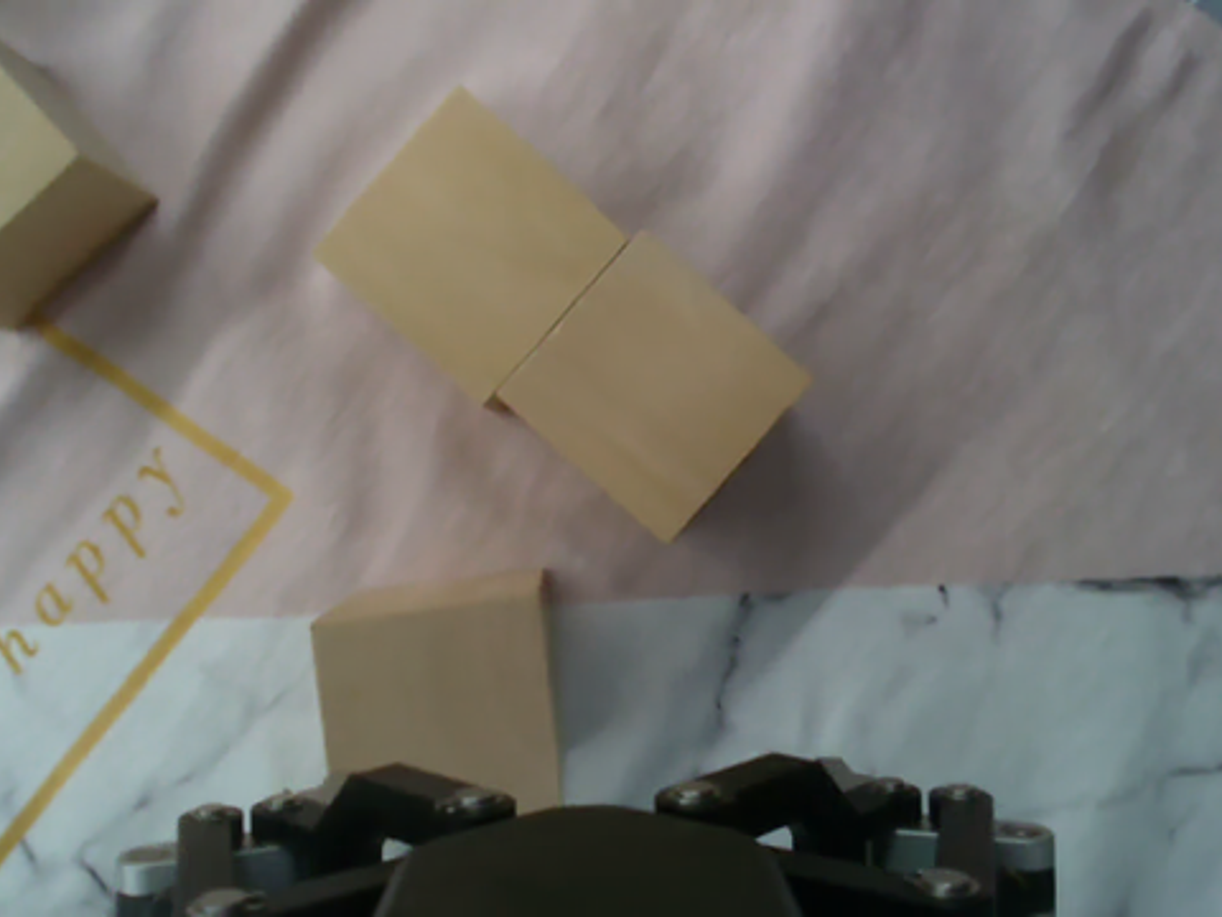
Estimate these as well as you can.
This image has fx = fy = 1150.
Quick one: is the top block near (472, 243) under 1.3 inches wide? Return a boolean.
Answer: false
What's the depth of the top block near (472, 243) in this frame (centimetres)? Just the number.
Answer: 29.9
